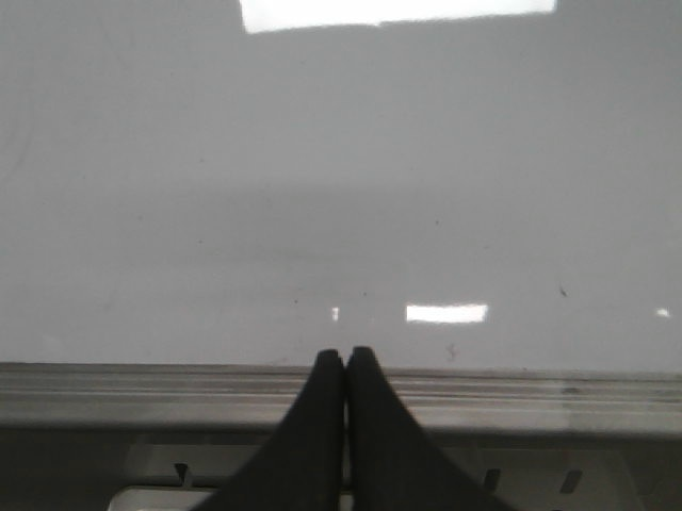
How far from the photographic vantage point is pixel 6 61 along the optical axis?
178 millimetres

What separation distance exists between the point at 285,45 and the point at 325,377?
0.124 m

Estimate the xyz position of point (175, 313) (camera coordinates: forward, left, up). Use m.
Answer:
(0.170, 0.055, -0.023)

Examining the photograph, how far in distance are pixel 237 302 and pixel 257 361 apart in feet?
0.066

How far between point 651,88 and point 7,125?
0.215m

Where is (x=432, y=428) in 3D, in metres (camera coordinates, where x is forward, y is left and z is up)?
(0.164, -0.027, -0.058)

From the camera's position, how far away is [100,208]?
17.4 cm

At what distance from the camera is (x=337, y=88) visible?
0.580 ft

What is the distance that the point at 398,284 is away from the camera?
17.1 centimetres

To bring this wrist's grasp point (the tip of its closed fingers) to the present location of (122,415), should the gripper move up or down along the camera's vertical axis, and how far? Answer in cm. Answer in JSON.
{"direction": "down", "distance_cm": 2.1}

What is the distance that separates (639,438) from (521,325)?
5.1 centimetres

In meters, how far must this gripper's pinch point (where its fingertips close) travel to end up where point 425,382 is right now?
0.054

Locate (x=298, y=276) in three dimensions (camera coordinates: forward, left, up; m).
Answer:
(0.171, 0.015, -0.011)

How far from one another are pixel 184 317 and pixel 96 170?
0.057 meters

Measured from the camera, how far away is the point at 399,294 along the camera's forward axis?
0.171 metres

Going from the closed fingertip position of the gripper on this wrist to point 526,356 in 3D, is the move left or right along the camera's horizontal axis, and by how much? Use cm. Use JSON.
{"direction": "right", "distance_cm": 5.7}

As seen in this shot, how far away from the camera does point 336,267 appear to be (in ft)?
0.563

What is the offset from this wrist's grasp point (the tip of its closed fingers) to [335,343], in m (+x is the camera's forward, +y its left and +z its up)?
(0.051, 0.004, 0.000)

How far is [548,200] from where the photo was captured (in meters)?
0.173

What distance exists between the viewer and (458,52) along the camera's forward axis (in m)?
0.177

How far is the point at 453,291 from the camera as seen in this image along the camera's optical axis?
17.1cm

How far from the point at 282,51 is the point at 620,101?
0.114m
